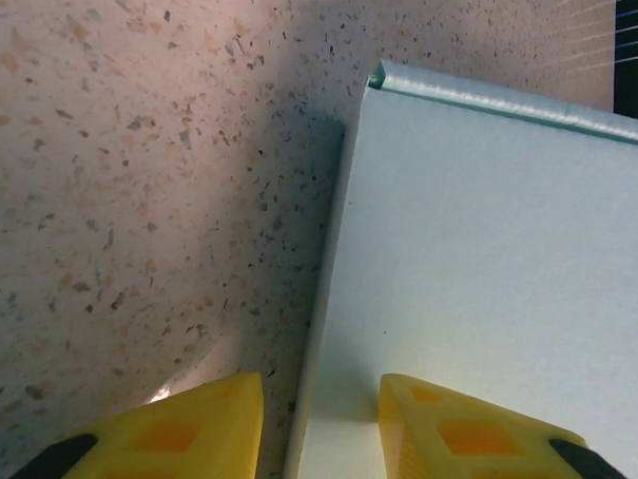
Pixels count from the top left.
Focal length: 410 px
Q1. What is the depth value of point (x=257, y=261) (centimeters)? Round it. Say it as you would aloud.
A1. twelve centimetres

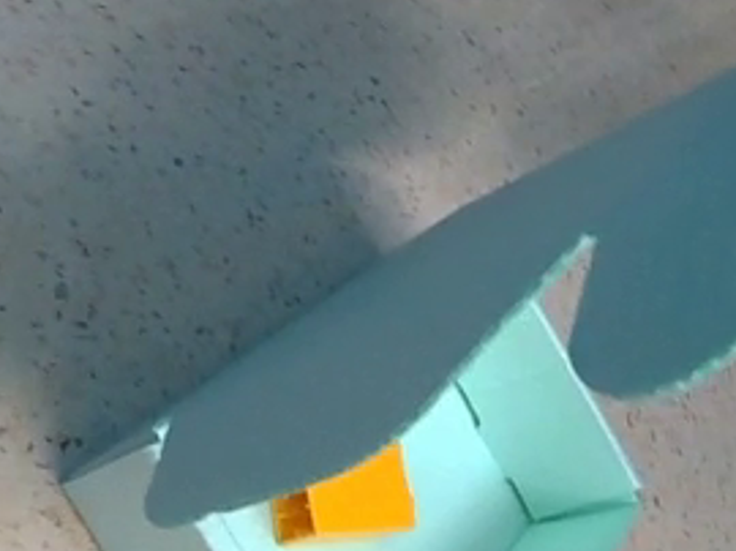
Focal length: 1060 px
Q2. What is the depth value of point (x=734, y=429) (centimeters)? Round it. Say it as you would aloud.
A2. forty-nine centimetres

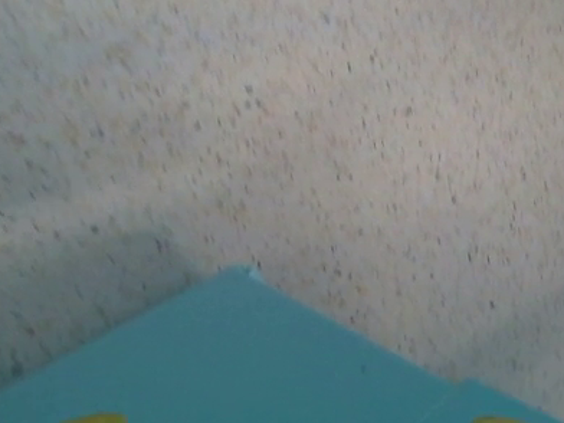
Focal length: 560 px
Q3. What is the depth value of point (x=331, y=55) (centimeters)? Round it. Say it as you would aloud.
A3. thirty-three centimetres

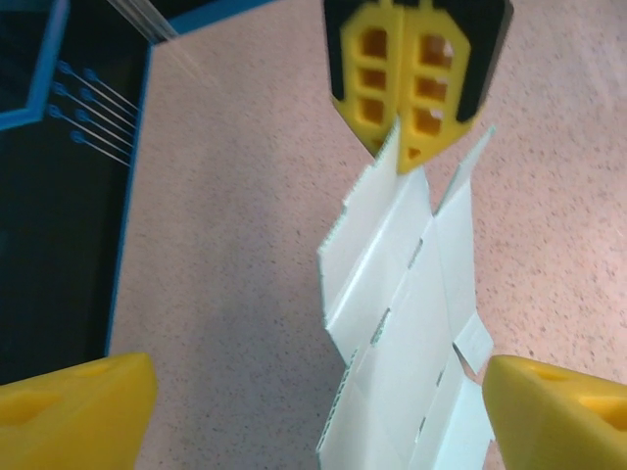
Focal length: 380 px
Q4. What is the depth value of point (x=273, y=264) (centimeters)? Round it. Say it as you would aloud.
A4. forty-seven centimetres

